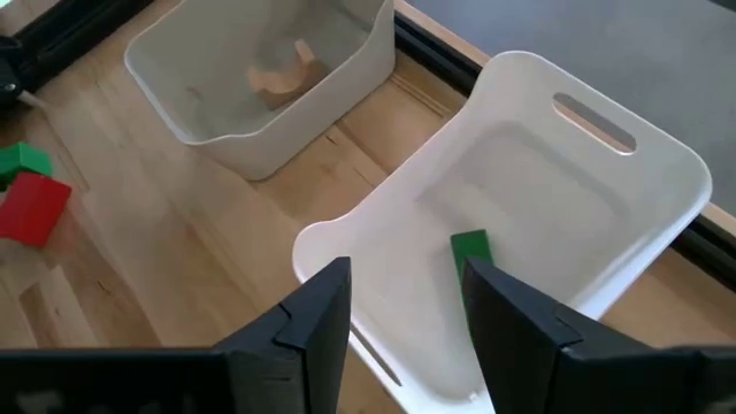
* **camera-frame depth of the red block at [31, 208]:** 0.331 metres.
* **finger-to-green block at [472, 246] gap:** 0.160 metres.
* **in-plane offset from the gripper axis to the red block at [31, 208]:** 0.319 metres to the left / 0.061 metres down.
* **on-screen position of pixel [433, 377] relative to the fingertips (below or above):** Below.
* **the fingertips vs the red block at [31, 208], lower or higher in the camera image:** Lower.
